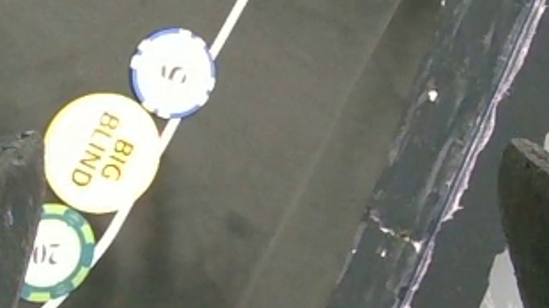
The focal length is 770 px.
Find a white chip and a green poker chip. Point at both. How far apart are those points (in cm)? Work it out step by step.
White chip: at (170, 61), depth ~ 34.2 cm
Green poker chip: at (61, 257), depth ~ 31.7 cm
Gap across the image ~ 9.2 cm
Depth gap = 34.2 - 31.7 = 2.5 cm
Total distance = sqrt(gap across the image**2 + depth gap**2) = sqrt(9.2**2 + 2.5**2) = 9.5 cm
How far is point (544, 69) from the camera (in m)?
0.469
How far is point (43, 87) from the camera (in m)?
0.313
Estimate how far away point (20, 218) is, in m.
0.136
